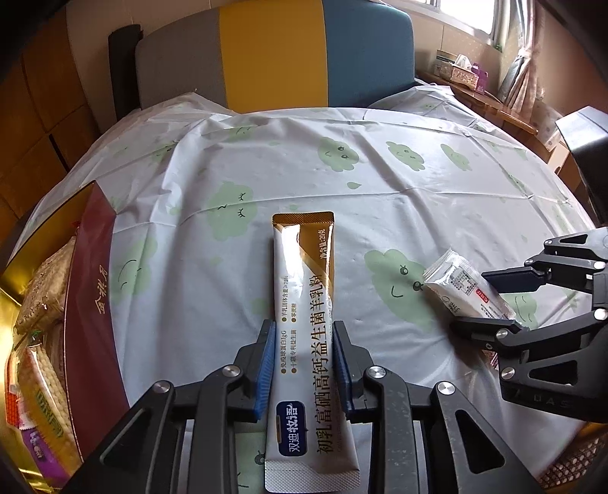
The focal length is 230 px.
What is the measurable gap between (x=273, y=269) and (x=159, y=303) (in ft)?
0.289

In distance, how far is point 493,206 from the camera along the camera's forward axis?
201 millimetres

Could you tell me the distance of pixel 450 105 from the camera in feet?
1.660

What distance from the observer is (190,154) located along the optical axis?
0.794 ft

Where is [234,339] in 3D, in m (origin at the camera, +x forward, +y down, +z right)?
(0.124, 0.042, -0.038)

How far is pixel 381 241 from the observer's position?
0.166 m

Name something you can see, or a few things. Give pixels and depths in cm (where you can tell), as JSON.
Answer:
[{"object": "sachet", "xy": [306, 304], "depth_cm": 12.0}, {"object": "counter", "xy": [380, 182], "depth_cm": 20.9}, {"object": "red box", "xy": [89, 289]}]

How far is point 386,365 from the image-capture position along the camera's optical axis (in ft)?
0.381

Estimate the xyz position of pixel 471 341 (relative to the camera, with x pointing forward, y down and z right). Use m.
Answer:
(0.119, 0.050, 0.112)

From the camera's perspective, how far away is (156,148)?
27.5cm

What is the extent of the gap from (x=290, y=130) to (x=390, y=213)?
174 mm

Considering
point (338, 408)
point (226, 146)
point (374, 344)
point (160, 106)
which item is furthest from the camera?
point (160, 106)

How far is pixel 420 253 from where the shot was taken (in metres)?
0.161

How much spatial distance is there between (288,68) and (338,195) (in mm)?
762

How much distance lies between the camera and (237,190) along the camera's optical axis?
7.80 inches

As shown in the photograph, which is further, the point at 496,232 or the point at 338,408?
the point at 496,232

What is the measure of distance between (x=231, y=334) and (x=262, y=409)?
0.212ft

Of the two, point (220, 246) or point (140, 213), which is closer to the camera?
point (220, 246)
